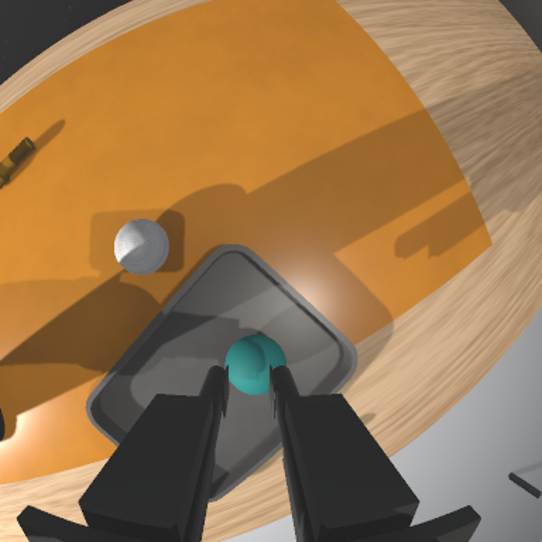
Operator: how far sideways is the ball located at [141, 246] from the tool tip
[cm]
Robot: left by 7.0 cm
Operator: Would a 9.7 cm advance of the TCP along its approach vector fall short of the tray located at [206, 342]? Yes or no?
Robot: no
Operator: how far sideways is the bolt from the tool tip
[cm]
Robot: left by 23.3 cm
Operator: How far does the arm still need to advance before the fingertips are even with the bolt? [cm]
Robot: ~5.3 cm
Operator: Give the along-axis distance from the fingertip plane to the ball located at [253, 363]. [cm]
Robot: ~3.2 cm
